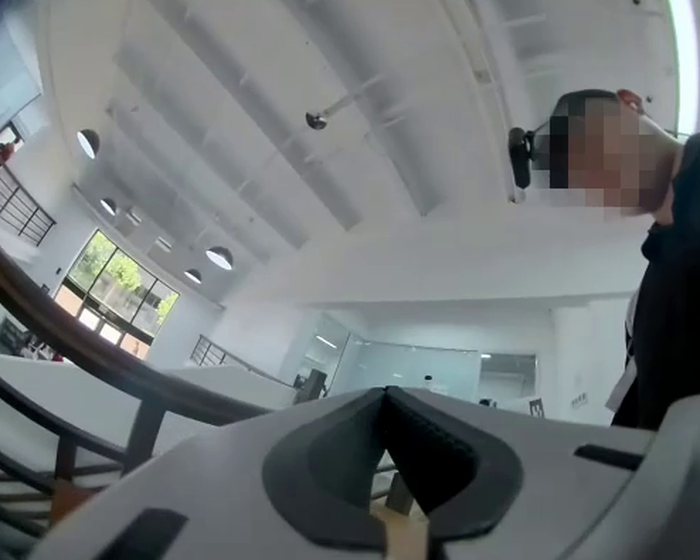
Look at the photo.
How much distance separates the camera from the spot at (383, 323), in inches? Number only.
185.2
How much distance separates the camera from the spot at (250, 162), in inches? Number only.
131.6
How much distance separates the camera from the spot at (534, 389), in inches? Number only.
87.3
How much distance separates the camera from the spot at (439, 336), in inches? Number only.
146.5
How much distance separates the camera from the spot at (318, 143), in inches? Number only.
107.5
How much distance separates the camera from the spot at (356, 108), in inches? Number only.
76.4
